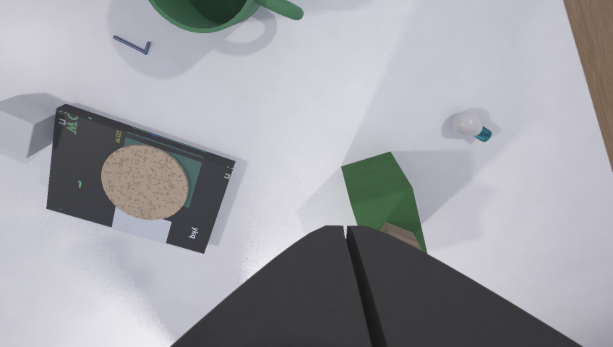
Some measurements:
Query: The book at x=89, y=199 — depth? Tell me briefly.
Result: Depth: 16 inches.
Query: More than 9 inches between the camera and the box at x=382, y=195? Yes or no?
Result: yes
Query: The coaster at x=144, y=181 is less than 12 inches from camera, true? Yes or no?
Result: no
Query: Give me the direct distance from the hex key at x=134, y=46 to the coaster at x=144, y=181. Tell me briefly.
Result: My estimate is 5 inches.
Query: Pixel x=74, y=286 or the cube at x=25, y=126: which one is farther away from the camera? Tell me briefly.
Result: I think pixel x=74, y=286.
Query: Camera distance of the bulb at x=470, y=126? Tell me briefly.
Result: The bulb at x=470, y=126 sits about 14 inches away.
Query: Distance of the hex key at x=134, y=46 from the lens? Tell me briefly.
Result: Roughly 13 inches.
